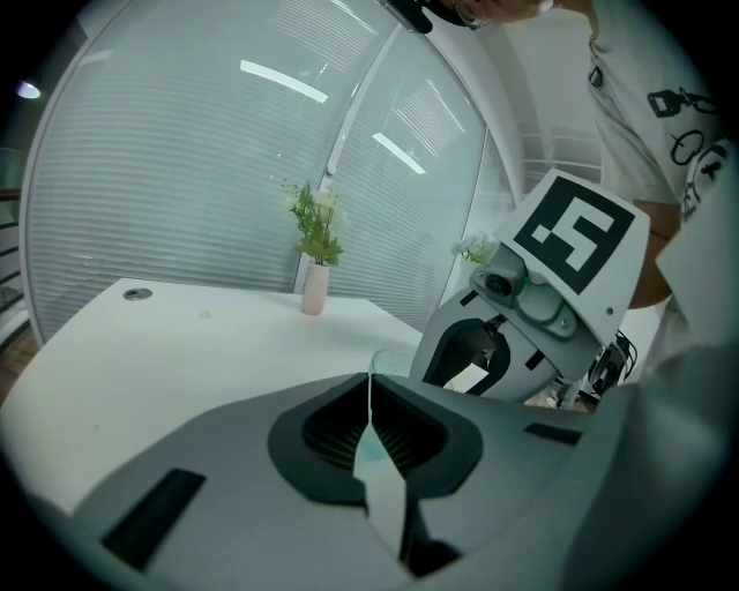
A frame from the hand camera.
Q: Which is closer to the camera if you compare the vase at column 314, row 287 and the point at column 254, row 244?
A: vase at column 314, row 287
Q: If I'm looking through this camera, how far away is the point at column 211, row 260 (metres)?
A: 0.418
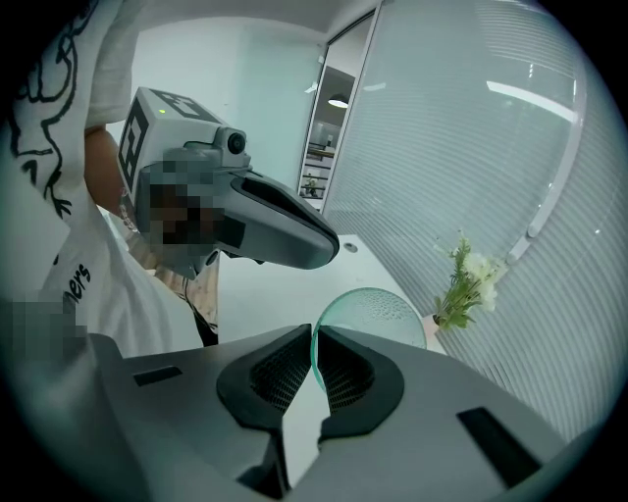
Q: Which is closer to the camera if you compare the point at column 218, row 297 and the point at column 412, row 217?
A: point at column 218, row 297
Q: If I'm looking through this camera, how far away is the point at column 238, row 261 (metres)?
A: 0.456
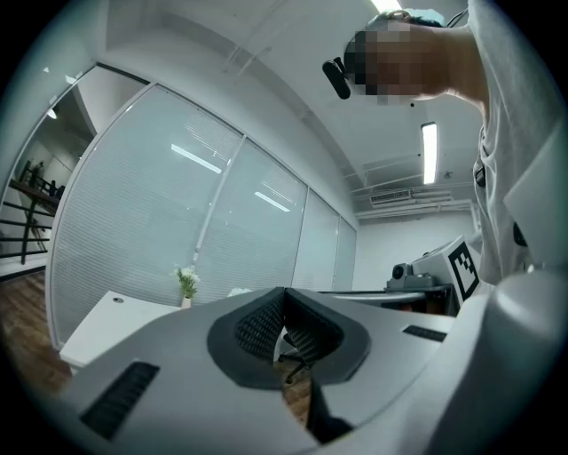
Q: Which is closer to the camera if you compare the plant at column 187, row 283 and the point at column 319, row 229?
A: plant at column 187, row 283
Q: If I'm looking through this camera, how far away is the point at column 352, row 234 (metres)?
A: 3.062
